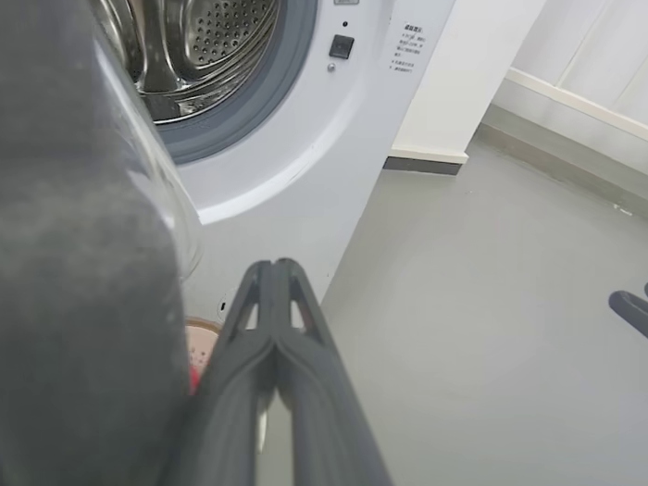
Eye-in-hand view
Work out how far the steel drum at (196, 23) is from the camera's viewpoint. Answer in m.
Around 0.760 meters.
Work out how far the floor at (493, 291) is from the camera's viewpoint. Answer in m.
Around 1.051 meters.
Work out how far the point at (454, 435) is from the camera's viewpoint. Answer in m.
Around 0.729 meters.
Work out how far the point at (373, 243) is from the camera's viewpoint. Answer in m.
Around 1.048 meters.
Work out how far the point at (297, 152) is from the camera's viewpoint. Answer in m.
Around 0.537 meters.
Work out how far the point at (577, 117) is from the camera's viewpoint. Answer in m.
Around 1.919 meters.
